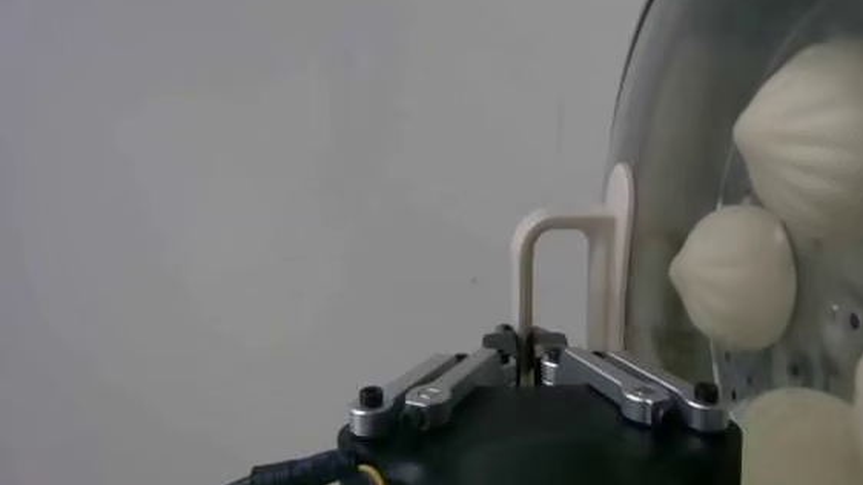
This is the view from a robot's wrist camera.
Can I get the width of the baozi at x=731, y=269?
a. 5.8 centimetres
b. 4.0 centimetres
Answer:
a
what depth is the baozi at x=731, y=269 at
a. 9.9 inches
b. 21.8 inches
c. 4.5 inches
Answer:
a
